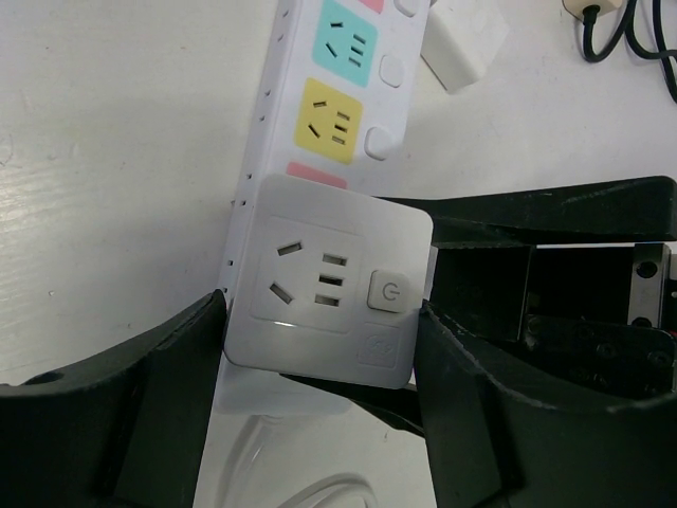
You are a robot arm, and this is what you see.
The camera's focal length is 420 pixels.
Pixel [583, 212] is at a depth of 0.143 metres.
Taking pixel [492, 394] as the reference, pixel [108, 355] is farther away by 0.020 metres.
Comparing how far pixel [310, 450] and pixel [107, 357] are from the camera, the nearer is pixel [107, 357].
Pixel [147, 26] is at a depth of 0.185 metres.
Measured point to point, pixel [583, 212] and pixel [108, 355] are 0.151 metres apart.
